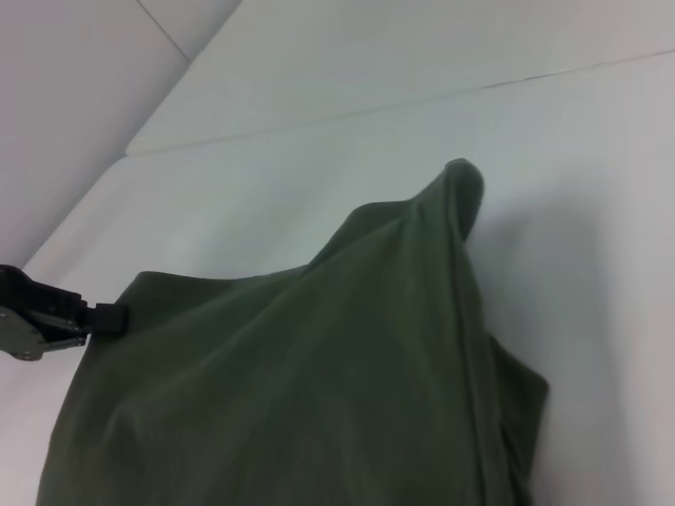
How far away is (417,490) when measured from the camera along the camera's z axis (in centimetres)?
26.9

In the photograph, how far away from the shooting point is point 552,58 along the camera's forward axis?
0.434m

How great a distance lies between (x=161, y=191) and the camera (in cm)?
69.0

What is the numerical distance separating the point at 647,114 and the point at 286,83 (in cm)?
42.1

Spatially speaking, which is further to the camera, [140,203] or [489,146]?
[140,203]

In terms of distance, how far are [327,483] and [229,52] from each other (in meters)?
0.723

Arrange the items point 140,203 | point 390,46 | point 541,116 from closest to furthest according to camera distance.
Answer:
point 541,116 < point 390,46 < point 140,203

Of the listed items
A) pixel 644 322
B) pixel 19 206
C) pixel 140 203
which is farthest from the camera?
pixel 19 206

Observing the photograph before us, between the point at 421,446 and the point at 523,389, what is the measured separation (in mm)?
51

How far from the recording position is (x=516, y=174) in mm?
377

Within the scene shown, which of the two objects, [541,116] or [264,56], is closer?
[541,116]

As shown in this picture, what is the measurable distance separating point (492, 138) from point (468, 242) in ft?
0.296

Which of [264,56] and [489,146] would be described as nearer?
[489,146]

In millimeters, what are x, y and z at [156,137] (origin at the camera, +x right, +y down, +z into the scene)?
(-241, -151, 825)

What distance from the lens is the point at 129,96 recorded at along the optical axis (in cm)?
91.0

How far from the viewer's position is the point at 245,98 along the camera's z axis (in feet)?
2.395

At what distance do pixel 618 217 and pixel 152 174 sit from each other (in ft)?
1.840

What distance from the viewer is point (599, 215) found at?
32.1 cm

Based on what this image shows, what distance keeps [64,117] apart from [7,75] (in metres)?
0.082

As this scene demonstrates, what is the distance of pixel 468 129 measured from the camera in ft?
1.426

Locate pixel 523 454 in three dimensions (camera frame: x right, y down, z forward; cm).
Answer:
(7.2, 8.1, 26.0)

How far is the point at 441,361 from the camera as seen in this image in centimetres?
30.0

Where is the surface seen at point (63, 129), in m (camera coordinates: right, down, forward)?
(-0.370, -0.166, 0.852)
